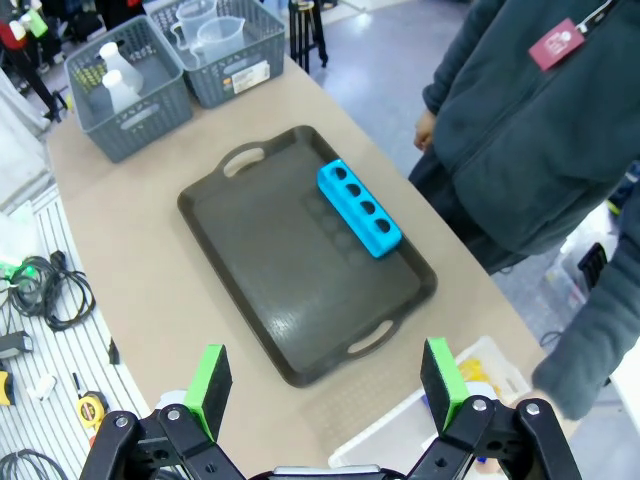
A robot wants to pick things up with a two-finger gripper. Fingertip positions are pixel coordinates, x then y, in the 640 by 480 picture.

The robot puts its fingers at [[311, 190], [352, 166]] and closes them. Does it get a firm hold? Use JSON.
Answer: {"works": false, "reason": "off_balance"}

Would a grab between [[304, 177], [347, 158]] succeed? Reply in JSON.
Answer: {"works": false, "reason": "slips"}

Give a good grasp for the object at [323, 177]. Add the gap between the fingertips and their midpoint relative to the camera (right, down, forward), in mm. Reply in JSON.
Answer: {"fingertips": [[340, 226], [381, 201]], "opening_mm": 84, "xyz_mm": [67, -54, 588]}

